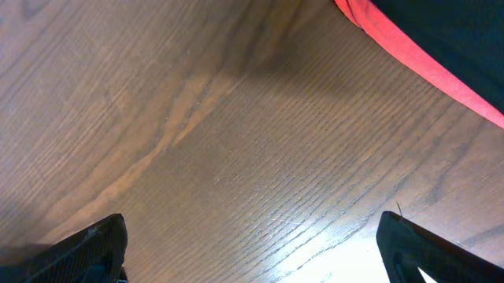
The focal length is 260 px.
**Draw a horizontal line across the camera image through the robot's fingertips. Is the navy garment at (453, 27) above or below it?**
Above

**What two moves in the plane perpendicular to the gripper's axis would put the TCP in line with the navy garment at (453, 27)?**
Right by 5.9 inches, up by 2.7 inches

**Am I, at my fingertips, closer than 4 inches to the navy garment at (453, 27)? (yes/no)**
No

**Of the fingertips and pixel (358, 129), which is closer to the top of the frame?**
Pixel (358, 129)

